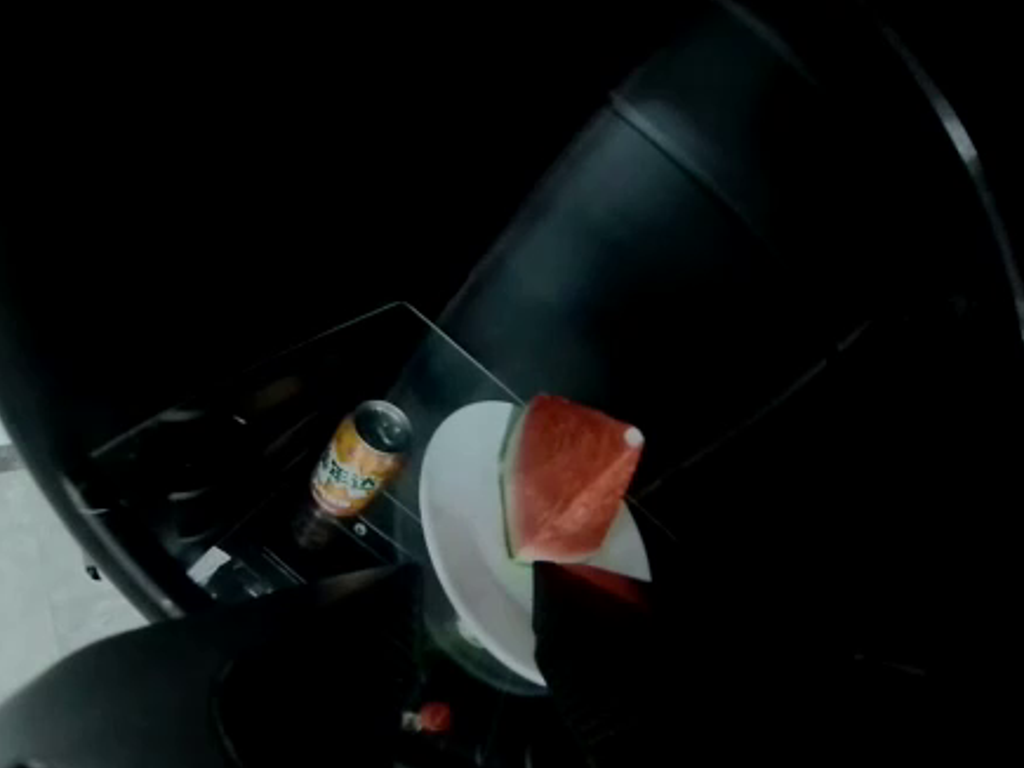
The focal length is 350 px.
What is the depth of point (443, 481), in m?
0.149
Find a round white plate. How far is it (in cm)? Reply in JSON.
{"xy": [469, 528], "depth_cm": 14.5}
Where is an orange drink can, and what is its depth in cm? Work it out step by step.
Position in the image: (358, 460)
Edge pixels: (330, 444), (392, 477)
Apparent size = √((392 − 330)² + (477 − 444)²) = 70 px
True size ≈ 5.9 cm
Depth = focal length × true size / apparent size = 350 × 5.9 / 70 = 29.5 cm
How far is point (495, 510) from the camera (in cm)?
15.8
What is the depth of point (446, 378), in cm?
26.8
